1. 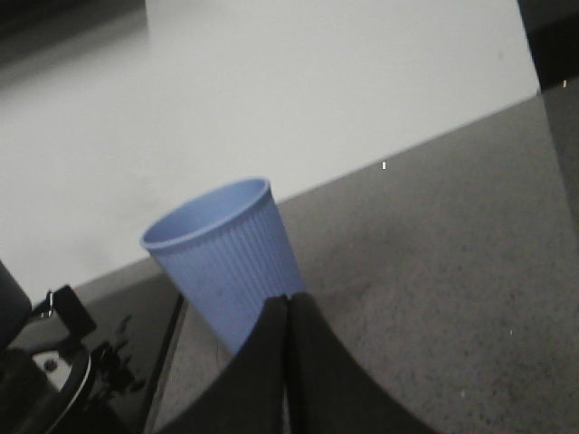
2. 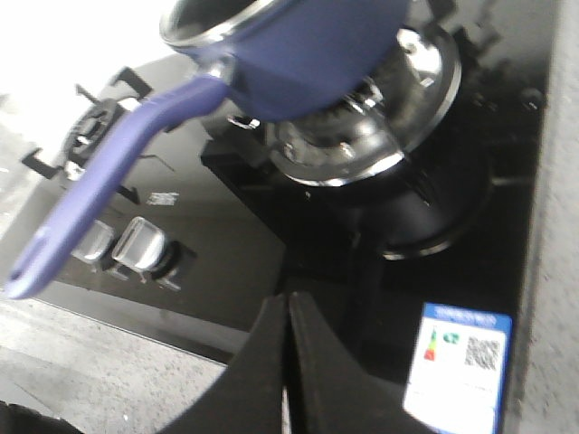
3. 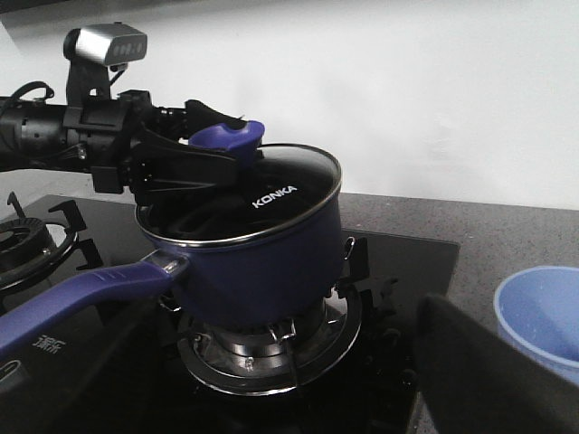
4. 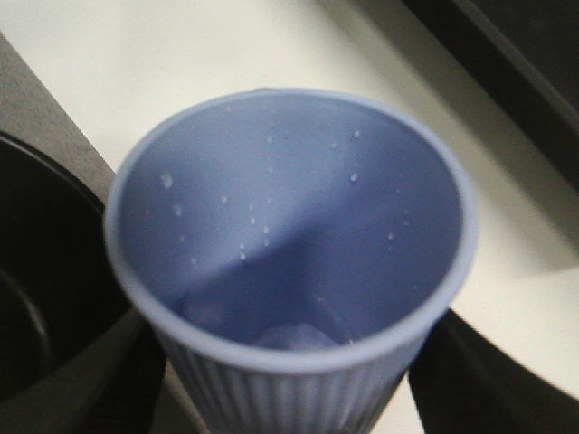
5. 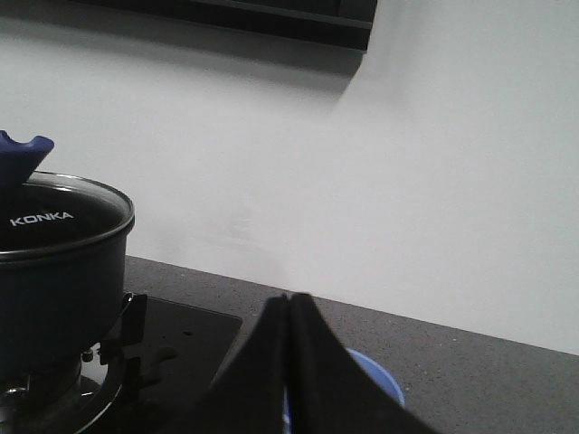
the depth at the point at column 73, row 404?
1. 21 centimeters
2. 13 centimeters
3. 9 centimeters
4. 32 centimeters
4
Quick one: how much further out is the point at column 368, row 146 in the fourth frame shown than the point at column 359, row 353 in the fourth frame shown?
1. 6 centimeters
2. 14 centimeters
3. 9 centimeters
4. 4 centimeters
4
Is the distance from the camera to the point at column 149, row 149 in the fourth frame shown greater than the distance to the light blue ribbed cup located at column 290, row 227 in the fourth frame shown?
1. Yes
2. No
2
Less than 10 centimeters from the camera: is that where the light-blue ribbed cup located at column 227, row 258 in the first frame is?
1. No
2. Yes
1
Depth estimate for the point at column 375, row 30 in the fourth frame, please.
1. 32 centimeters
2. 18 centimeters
1
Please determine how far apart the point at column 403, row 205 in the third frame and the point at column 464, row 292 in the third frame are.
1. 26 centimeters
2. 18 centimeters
2
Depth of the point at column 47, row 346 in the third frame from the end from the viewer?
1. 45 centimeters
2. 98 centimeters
1
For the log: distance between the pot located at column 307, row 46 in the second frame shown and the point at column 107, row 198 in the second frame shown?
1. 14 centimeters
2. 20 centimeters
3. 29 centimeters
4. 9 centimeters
1
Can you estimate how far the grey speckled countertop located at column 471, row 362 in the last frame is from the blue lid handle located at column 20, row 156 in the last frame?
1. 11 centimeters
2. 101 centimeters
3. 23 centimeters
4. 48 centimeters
4
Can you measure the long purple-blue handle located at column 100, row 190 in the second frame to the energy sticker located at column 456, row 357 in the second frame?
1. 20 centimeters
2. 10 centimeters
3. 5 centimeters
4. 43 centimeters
1
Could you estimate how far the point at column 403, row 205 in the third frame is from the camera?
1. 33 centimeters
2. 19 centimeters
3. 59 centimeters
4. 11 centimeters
3
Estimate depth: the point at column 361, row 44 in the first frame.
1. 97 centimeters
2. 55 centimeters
2
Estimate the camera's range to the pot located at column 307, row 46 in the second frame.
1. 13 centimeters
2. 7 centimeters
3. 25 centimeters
3
